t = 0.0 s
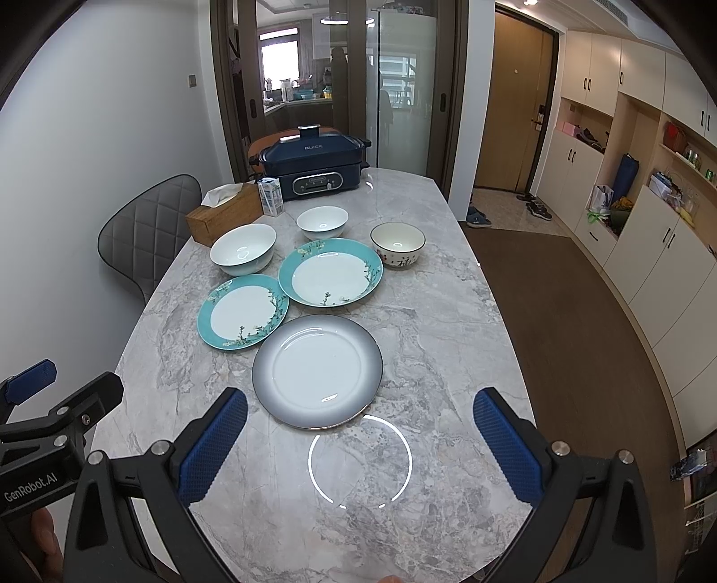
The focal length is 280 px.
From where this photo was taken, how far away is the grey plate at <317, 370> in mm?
417 mm
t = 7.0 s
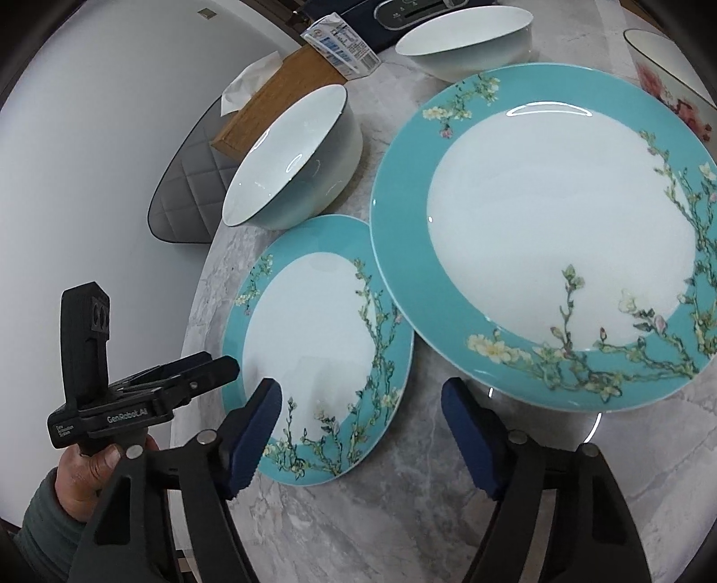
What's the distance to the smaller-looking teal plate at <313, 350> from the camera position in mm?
183 mm
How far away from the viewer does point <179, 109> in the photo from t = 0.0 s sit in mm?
963 mm
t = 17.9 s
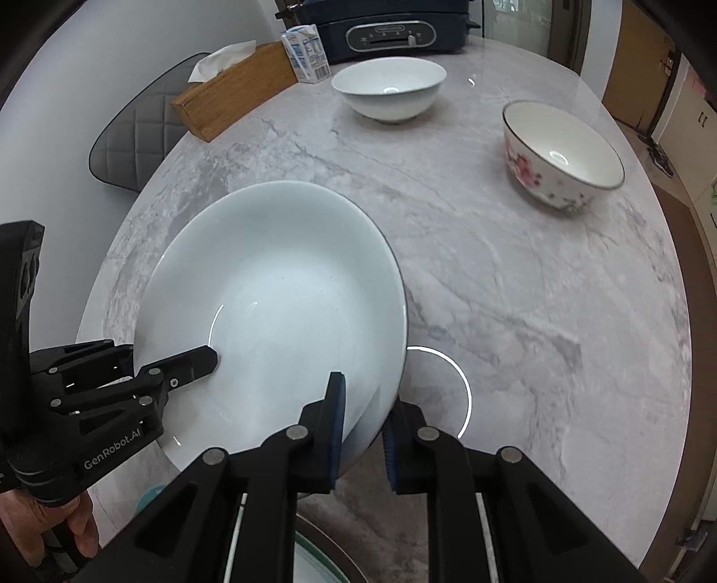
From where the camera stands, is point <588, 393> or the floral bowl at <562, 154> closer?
point <588, 393>
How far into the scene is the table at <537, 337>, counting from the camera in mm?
158 mm
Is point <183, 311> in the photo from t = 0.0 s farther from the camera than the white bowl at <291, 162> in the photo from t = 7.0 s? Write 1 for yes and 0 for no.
1
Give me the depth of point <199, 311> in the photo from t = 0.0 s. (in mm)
510 mm
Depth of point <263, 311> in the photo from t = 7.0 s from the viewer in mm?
227 mm
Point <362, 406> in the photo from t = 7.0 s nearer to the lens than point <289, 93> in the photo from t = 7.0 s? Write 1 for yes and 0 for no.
1
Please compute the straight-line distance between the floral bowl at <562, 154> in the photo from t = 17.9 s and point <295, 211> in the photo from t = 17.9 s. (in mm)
253 mm
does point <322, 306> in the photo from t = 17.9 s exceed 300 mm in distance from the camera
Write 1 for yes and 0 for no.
0
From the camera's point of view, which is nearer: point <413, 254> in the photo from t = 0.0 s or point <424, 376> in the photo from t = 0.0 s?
point <424, 376> in the photo from t = 0.0 s
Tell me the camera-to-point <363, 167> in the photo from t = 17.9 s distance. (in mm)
237 mm
